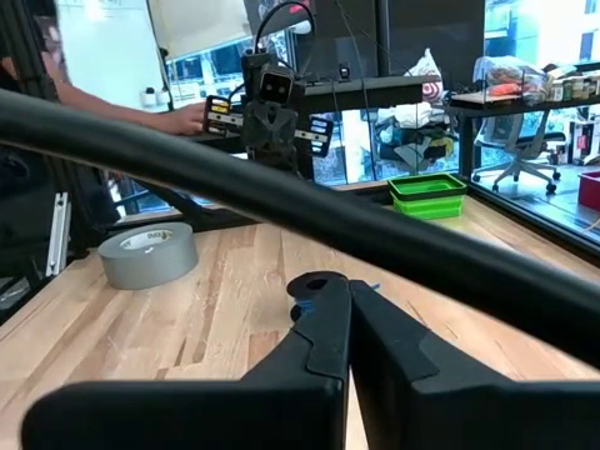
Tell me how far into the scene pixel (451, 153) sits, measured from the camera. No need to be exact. 3.00 m
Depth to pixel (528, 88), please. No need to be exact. 2.07 m
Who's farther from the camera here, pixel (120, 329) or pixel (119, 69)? pixel (119, 69)
